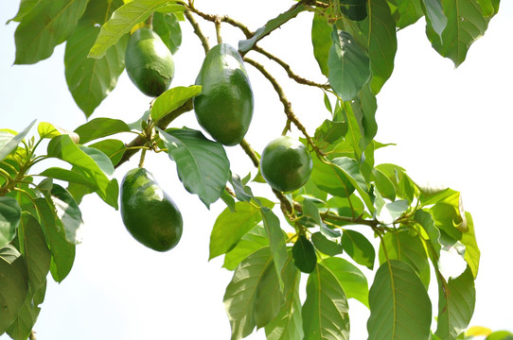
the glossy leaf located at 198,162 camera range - 1.47 m
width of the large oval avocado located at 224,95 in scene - 0.08 m
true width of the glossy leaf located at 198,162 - 0.07 m
